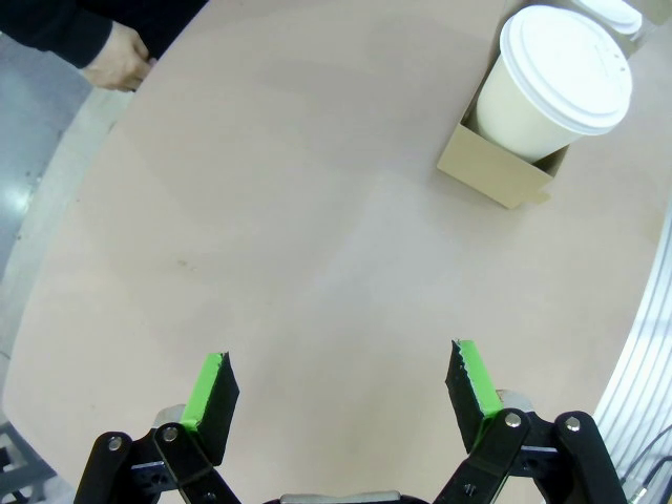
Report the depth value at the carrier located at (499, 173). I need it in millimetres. 277
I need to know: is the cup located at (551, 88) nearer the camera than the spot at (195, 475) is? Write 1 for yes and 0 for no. 0
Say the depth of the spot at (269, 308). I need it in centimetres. 33.6
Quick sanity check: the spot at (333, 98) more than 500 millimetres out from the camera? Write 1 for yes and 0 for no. 0
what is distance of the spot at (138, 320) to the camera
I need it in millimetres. 341
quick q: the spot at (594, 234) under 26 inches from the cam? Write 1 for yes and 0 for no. 1
